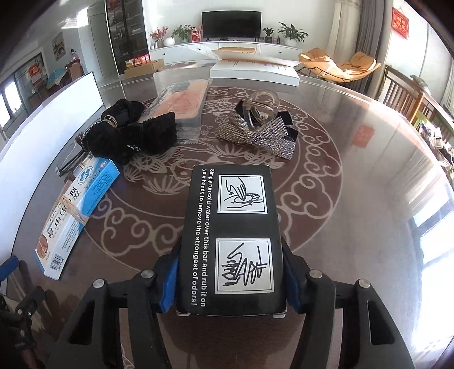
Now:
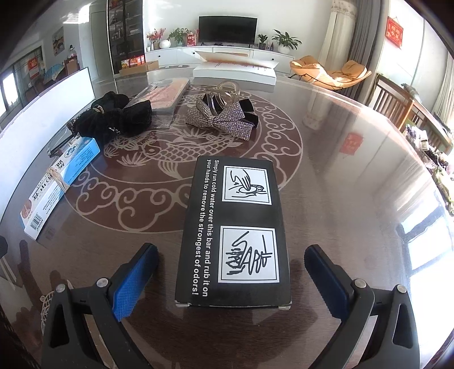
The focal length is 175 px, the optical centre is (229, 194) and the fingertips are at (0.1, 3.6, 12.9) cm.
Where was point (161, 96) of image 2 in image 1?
[182, 103]
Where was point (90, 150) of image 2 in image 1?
[109, 173]
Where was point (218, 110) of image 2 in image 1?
[255, 124]
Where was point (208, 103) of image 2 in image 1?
[244, 116]
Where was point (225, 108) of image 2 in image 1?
[265, 123]
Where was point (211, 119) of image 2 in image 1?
[250, 136]
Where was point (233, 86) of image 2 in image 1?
[270, 97]
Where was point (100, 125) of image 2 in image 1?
[118, 145]
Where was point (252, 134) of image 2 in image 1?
[294, 152]
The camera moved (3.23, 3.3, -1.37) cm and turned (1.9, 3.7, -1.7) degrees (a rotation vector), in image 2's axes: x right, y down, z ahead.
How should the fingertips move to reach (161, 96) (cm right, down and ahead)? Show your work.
In image 1: (182, 103)
Lens distortion: too large to triangulate
Depth by eye ≈ 24.8 cm
Right of the camera ≈ -11.7 cm
Down from the camera ≈ -16.8 cm
From the fingertips = (right, down, depth) − fingertips = (-11.7, -16.8, 24.8) − (0.1, 3.6, 12.9) = (-11.8, -20.4, 11.9) cm
Is that point where the fingertips would close? no
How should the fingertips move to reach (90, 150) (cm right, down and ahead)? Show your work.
In image 1: (109, 173)
Lens distortion: too large to triangulate
Depth by eye ≈ 15.5 cm
Right of the camera ≈ -16.6 cm
Down from the camera ≈ -5.4 cm
From the fingertips = (right, down, depth) − fingertips = (-16.6, -5.4, 15.5) − (0.1, 3.6, 12.9) = (-16.7, -9.0, 2.6) cm
Is that point where the fingertips would close? no
